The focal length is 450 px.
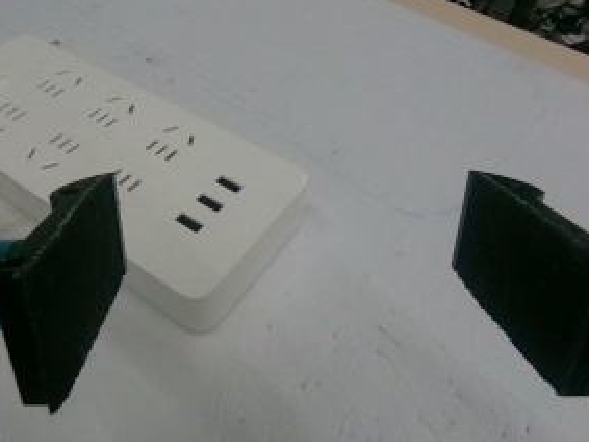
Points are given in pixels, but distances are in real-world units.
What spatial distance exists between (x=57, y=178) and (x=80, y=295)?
13.2cm

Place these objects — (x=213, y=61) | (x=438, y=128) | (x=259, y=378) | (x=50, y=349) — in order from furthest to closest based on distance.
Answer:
1. (x=213, y=61)
2. (x=438, y=128)
3. (x=259, y=378)
4. (x=50, y=349)

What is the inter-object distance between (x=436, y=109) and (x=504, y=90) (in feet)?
0.179

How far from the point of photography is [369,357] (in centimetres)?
19.2

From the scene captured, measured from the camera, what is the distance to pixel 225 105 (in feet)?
0.949

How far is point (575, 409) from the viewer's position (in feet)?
0.614

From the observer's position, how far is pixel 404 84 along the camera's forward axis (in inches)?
12.45

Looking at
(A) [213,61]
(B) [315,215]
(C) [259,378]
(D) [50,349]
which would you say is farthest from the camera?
(A) [213,61]

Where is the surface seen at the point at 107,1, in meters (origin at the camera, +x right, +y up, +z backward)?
(-0.157, 0.184, -0.365)

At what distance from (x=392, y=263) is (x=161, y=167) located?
12.0 centimetres

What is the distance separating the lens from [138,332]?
0.186 m

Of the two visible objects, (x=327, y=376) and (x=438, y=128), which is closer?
(x=327, y=376)

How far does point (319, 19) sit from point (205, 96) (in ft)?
0.439

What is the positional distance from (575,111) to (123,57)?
30.5cm

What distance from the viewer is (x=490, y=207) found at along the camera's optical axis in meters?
0.104

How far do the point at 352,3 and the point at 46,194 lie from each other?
0.304m

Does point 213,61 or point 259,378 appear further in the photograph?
point 213,61

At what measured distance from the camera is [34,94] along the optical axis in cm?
23.2

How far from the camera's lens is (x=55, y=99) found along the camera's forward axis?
0.231m

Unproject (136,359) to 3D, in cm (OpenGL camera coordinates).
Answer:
(-6.5, -5.7, -17.9)

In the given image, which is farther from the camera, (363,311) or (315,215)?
(315,215)

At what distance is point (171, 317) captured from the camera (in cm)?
18.9

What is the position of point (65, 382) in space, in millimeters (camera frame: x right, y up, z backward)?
(-43, -30, -80)
